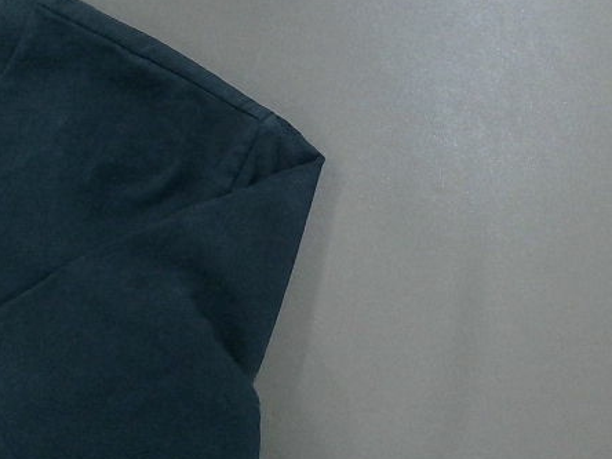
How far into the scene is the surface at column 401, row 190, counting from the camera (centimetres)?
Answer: Depth: 30.8 cm.
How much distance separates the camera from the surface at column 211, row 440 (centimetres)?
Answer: Depth: 27.9 cm.
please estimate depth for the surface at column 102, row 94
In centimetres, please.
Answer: I'd estimate 31.8 cm.
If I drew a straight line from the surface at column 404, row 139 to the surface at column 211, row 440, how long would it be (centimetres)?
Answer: Around 16.6 cm.
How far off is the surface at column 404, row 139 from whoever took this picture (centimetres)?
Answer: Close to 31.2 cm.
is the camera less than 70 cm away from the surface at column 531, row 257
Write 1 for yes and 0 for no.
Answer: 1
